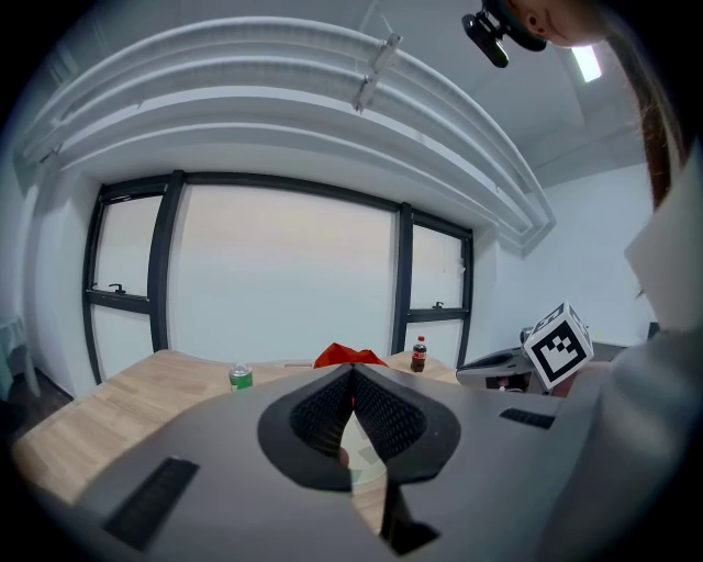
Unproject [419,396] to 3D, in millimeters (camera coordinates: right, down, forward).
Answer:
(32, 52, 65)

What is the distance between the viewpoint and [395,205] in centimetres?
122.6

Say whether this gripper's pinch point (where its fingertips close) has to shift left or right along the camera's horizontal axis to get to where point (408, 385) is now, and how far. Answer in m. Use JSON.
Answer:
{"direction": "right", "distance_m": 0.022}

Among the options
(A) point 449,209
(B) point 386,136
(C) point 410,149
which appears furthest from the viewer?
(A) point 449,209

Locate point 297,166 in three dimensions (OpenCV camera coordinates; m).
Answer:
(-0.312, -0.693, 0.834)

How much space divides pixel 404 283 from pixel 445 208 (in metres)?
0.721

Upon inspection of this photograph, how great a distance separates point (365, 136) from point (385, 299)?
3.658ft

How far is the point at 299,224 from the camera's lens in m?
1.038

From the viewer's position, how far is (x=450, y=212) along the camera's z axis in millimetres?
1236

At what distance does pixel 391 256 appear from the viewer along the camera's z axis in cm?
128.1

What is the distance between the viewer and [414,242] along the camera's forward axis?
1312mm

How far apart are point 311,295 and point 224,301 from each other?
0.556m

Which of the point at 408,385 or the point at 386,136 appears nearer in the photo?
the point at 408,385

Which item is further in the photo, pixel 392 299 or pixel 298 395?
pixel 392 299

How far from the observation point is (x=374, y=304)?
4.018 ft

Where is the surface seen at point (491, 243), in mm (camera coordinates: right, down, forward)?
(1399, -401, 1326)

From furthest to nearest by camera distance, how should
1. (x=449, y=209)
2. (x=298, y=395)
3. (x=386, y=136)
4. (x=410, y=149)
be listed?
(x=449, y=209), (x=410, y=149), (x=386, y=136), (x=298, y=395)

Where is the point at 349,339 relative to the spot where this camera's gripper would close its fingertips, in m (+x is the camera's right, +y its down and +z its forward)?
(-0.010, 0.353, 1.048)

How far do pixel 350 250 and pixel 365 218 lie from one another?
280mm

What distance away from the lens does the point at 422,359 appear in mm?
649

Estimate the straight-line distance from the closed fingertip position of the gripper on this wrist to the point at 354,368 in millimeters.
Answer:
11

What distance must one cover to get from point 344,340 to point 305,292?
43.7cm

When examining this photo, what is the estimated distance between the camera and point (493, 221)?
125.1cm

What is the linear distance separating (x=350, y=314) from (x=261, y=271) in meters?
0.659

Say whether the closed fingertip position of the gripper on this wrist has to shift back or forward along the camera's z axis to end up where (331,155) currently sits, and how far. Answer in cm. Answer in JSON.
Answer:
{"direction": "forward", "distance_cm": 63.4}

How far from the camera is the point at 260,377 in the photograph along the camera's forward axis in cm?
53.2
